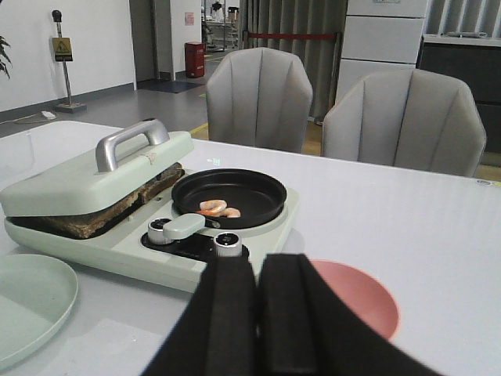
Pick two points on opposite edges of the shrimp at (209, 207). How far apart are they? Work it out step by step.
True size ≈ 3.6 cm
Endpoints: (200, 207), (225, 207)
Size in the image = 225 - 200 = 25 px
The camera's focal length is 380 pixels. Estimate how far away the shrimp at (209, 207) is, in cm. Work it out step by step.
Distance = focal length * true size / size in the image = 380 * 3.6 / 25 = 54.7 cm
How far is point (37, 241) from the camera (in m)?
0.48
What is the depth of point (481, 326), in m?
0.43
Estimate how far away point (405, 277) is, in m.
0.50
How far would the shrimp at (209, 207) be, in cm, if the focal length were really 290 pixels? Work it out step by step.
Distance = focal length * true size / size in the image = 290 * 3.6 / 25 = 41.8 cm
